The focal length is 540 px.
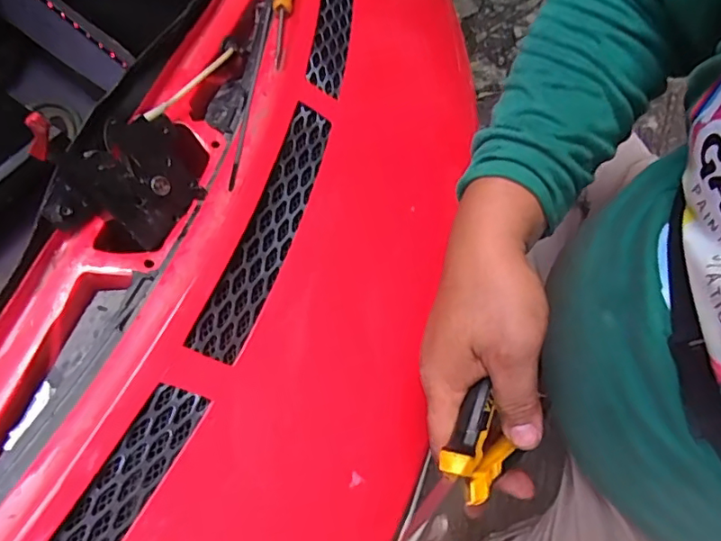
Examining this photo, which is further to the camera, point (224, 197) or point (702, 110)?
point (224, 197)

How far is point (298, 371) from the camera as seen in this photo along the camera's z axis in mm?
1549

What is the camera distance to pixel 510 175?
356 mm

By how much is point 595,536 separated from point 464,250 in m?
0.238

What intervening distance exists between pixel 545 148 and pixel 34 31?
744 millimetres

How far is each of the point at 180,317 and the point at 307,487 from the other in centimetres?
108.8

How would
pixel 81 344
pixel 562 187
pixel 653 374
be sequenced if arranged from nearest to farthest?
pixel 653 374 → pixel 562 187 → pixel 81 344

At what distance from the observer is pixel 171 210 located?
44.5 cm

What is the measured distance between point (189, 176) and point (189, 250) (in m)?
0.078

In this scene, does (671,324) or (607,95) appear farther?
(607,95)

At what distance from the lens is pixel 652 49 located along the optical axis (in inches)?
14.62

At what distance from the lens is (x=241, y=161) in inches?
18.17

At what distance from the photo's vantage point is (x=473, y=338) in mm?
318

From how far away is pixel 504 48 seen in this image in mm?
1284

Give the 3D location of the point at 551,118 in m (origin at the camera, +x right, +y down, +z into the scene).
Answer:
(0.127, -0.102, 0.363)

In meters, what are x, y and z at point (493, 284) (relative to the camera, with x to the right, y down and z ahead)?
(0.078, 0.008, 0.321)

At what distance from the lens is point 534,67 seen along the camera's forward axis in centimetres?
38.0

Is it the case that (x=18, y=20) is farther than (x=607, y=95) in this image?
Yes

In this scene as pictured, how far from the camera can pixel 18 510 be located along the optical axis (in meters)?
0.343

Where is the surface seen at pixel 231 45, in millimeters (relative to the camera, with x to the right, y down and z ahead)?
(-130, -227, 529)

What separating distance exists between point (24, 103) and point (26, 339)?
483 millimetres

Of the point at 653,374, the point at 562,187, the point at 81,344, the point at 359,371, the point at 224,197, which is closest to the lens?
the point at 653,374

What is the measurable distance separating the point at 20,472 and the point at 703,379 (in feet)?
1.401
